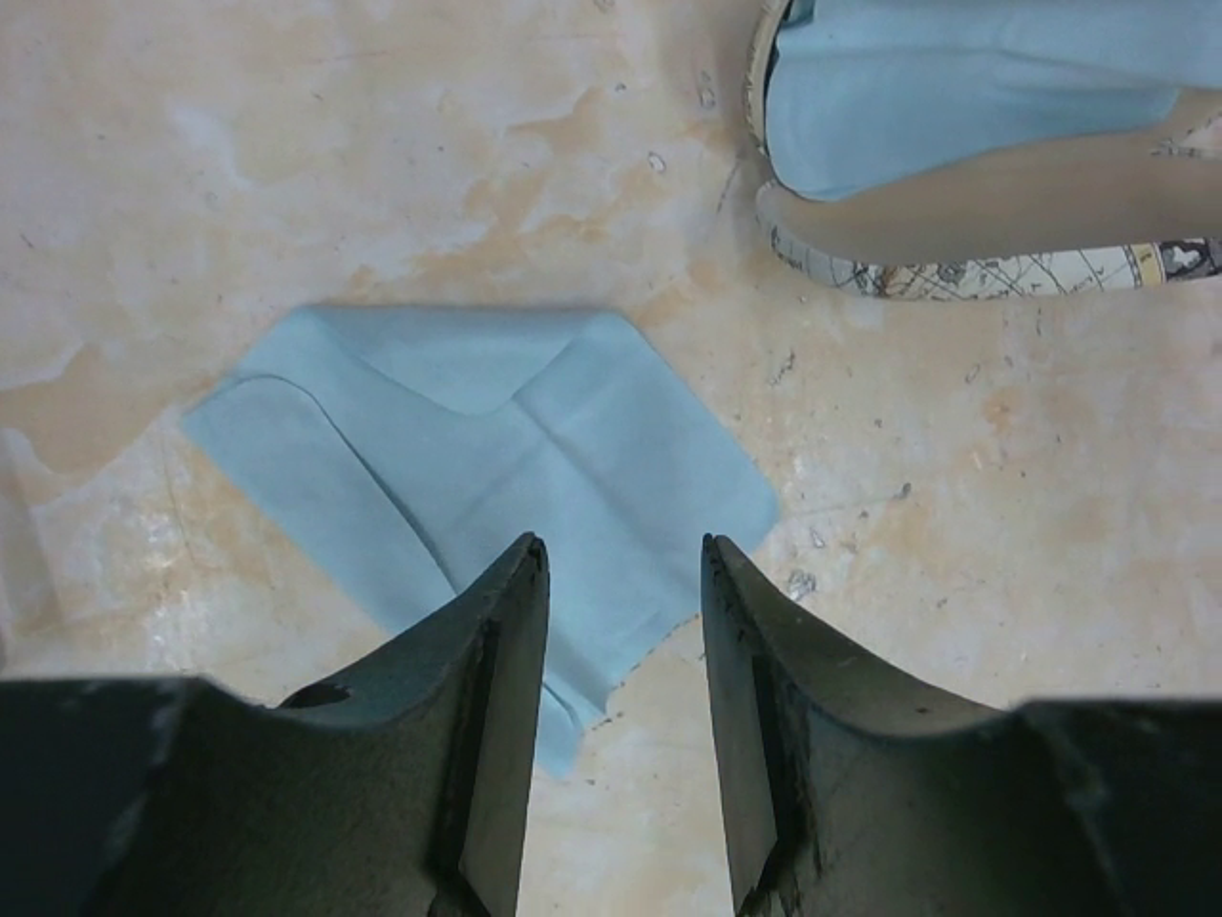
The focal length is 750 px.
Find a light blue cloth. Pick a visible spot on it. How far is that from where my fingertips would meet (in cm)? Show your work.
Where the fingertips would meet: at (625, 555), depth ~ 14.9 cm
Light blue cloth: at (405, 440), depth ~ 20.0 cm
Forward = object depth - fingertip depth = 20.0 - 14.9 = 5.1 cm
Right of the fingertips ~ -5.9 cm
Down from the fingertips ~ -2.4 cm
Total distance = sqrt(forward**2 + right**2 + down**2) = sqrt(5.1**2 + (-5.9)**2 + (-2.4)**2) = 8.2 cm
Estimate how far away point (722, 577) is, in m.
0.120
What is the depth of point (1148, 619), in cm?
24.6
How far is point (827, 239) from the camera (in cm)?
19.6
